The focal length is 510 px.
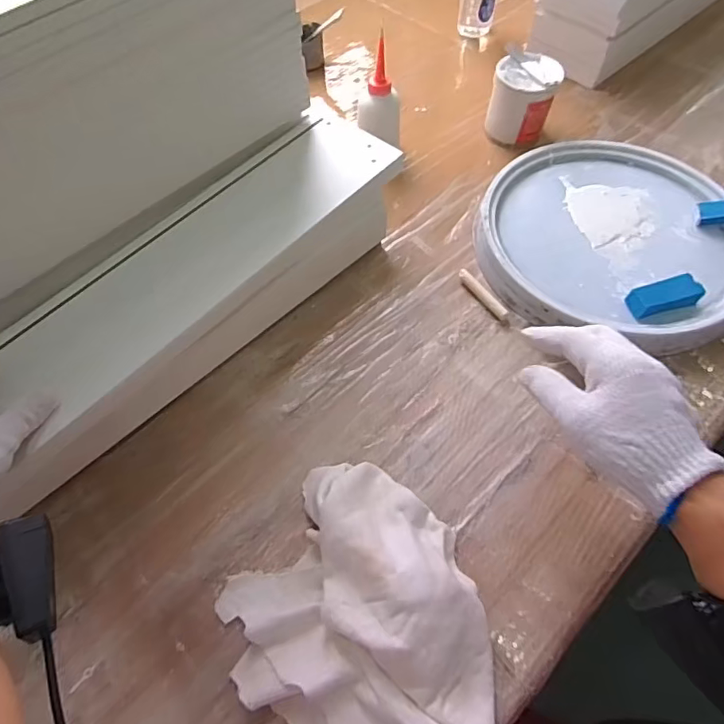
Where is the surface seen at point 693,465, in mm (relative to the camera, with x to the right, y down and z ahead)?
(194, 58, 328)

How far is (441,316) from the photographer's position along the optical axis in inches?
23.24

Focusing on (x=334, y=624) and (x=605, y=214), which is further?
(x=605, y=214)

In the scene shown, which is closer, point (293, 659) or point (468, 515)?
point (293, 659)

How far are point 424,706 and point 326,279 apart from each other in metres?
0.400

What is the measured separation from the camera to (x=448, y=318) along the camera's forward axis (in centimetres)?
58.9

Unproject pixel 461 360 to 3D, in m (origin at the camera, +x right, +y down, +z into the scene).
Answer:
(0.104, -0.005, 0.567)

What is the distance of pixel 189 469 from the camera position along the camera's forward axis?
505mm

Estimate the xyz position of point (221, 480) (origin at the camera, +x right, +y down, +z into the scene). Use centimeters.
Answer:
(-13.9, 11.4, 50.3)

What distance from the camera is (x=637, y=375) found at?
0.348 m

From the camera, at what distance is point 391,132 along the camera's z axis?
2.177ft

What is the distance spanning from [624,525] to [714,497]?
0.558 ft

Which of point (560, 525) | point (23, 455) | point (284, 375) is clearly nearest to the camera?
point (23, 455)

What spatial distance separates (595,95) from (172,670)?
89.7 cm

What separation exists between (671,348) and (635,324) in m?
0.040

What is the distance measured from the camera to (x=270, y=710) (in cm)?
42.0

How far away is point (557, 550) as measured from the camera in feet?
1.576

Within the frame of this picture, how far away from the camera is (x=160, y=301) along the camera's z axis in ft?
1.714

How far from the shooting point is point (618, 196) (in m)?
0.650

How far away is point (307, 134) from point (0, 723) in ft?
1.873

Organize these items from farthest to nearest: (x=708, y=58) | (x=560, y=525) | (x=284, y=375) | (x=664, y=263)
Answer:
(x=708, y=58), (x=664, y=263), (x=284, y=375), (x=560, y=525)

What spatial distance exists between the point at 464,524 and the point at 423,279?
276mm

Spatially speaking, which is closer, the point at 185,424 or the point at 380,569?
the point at 380,569
